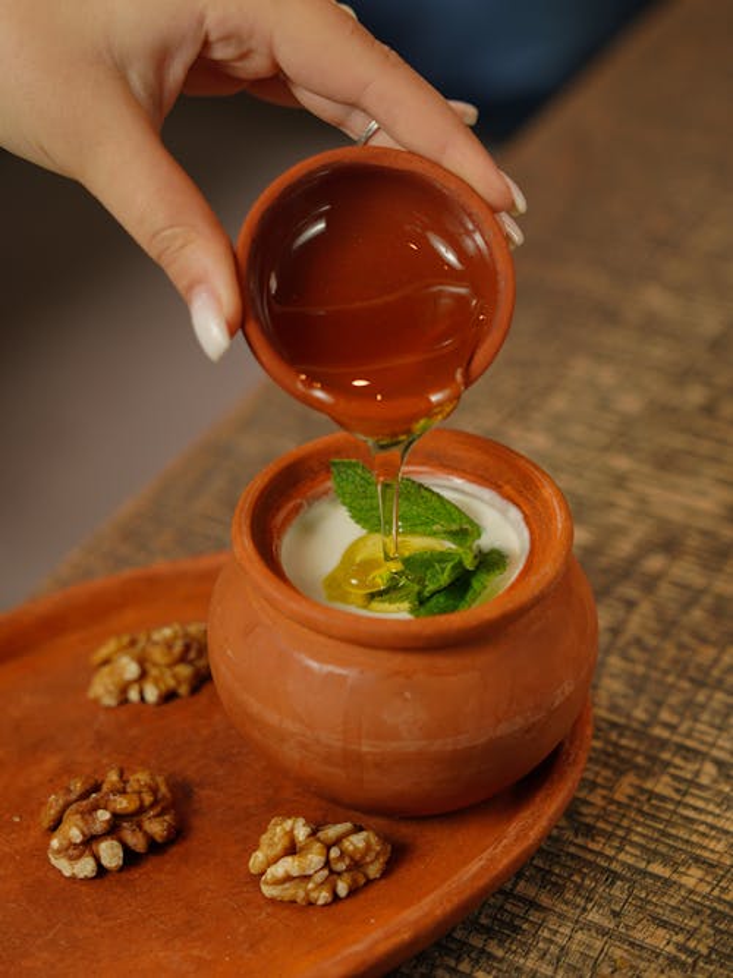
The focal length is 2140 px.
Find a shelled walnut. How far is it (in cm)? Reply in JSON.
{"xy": [317, 859], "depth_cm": 50.9}
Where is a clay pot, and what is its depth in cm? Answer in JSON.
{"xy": [412, 667], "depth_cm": 50.3}
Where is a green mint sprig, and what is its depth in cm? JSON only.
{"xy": [422, 566], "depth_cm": 52.6}
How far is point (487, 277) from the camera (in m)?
0.515
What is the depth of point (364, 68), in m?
0.554
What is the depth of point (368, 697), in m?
0.503
